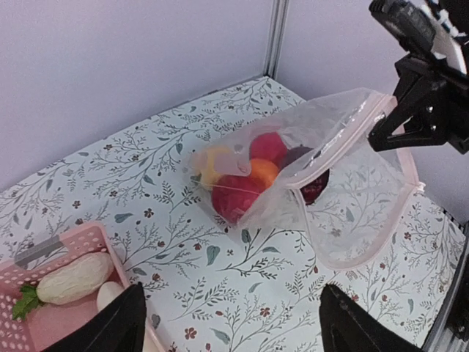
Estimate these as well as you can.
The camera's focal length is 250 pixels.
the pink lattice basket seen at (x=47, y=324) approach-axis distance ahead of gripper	6.5 cm
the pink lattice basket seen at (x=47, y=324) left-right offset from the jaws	left: 26.6 cm
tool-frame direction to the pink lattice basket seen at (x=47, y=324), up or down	down
